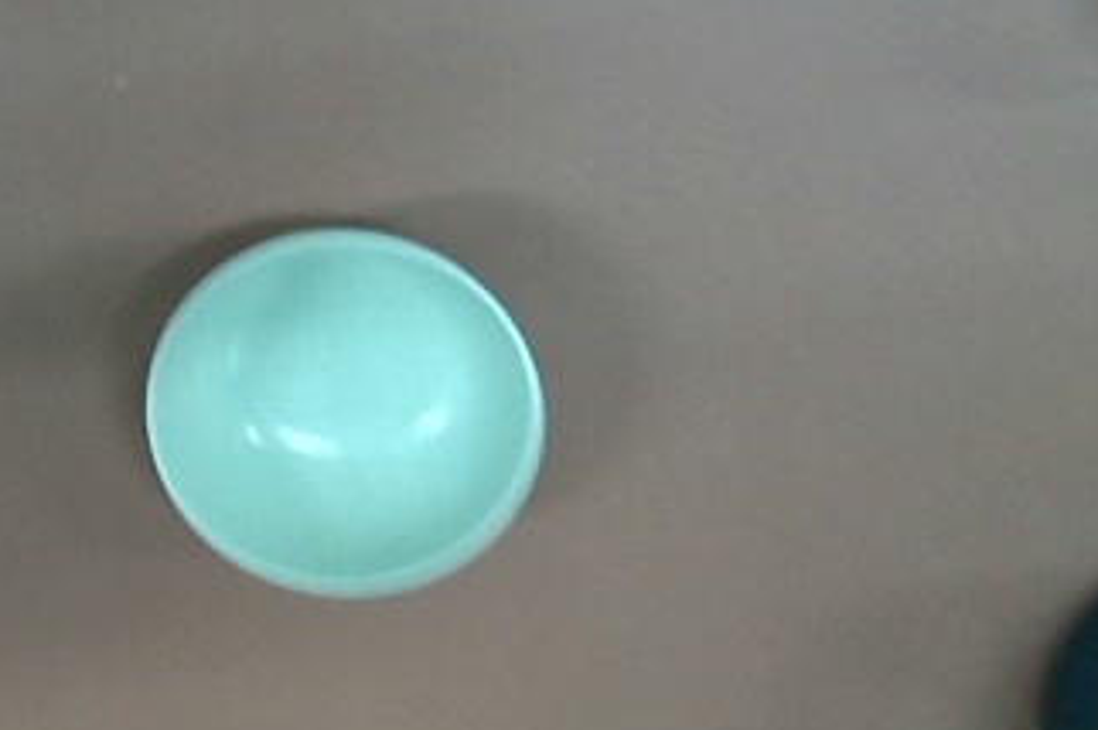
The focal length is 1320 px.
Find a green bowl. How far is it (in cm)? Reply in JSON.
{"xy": [342, 404], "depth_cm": 50.0}
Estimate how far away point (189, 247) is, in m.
0.491
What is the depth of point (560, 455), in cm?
51.9
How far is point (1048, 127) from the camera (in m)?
0.463
